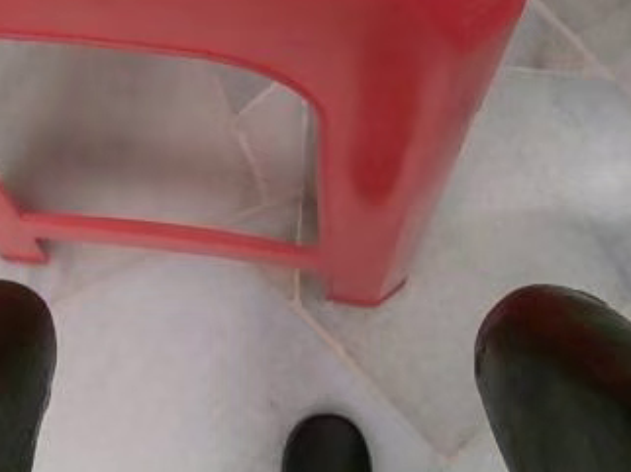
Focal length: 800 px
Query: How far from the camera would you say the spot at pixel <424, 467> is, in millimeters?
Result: ~627mm
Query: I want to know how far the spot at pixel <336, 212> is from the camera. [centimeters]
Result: ~39.4cm
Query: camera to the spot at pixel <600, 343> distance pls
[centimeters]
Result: ~8.9cm
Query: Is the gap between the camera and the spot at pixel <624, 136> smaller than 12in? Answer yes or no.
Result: no
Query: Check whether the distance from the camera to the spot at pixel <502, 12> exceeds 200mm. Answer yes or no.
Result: yes
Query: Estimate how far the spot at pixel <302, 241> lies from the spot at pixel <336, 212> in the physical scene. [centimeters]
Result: ~25.4cm
